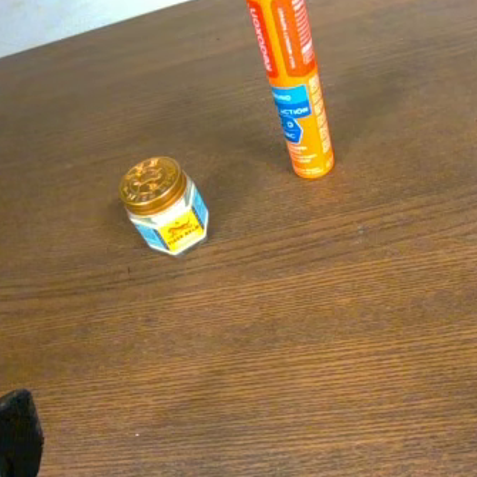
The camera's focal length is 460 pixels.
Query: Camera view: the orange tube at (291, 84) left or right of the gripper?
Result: right
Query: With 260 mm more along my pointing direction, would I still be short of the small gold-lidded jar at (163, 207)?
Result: no
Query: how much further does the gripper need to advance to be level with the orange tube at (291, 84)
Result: 196 mm
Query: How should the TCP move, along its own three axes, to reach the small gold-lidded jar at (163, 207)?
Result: left: 59 mm, then down: 21 mm, then forward: 176 mm
